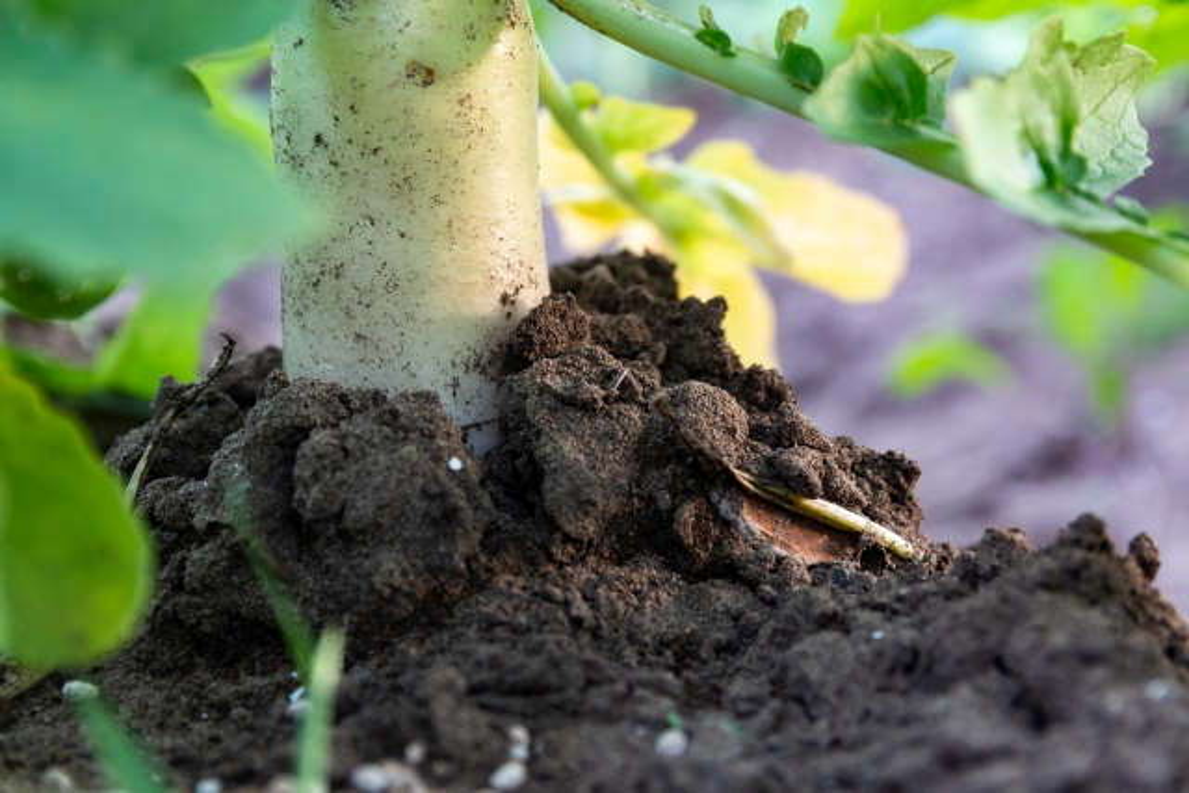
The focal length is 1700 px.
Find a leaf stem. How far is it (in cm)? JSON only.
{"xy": [589, 138], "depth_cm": 48.7}
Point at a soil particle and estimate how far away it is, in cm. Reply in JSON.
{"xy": [548, 331], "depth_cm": 37.6}
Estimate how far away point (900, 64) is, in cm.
33.6
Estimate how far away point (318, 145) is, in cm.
36.1
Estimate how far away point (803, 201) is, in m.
0.554
